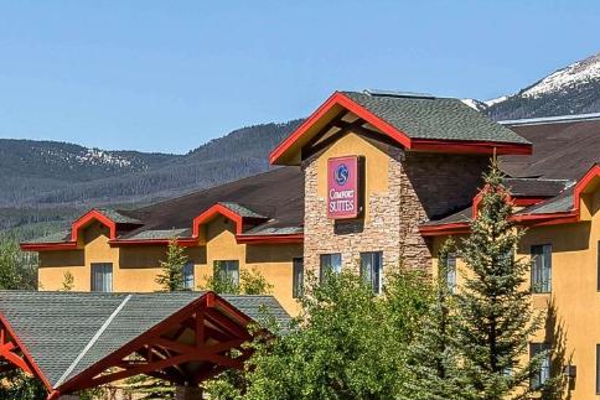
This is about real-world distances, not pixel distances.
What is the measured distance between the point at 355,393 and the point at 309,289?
11.6m

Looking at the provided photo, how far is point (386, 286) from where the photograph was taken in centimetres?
5349

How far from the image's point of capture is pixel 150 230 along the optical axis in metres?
69.6

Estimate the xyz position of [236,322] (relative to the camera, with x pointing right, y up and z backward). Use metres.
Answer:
(-1.79, -3.44, -49.66)

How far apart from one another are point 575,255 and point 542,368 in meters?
3.88

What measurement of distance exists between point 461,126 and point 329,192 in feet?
16.2

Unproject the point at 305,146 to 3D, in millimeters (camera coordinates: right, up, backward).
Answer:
(188, 1791, -59155)

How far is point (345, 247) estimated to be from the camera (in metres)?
56.9

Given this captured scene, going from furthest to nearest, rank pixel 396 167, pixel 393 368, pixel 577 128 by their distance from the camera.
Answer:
pixel 577 128 > pixel 396 167 > pixel 393 368

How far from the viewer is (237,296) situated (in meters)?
52.9

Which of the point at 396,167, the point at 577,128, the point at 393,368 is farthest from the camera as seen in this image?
the point at 577,128

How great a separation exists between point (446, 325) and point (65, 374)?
1066cm

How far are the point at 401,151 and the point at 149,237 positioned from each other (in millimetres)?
16785

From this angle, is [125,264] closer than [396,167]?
No

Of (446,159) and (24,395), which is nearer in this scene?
(446,159)

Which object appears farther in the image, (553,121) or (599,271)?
(553,121)

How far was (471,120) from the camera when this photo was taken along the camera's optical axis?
187ft

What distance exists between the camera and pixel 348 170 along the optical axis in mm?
56446

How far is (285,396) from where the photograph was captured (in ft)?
138

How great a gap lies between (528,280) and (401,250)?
4754mm

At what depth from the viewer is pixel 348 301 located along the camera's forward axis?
4828 cm

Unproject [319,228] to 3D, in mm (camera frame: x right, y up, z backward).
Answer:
(637, -941, -58257)

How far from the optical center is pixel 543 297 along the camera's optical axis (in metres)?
51.0
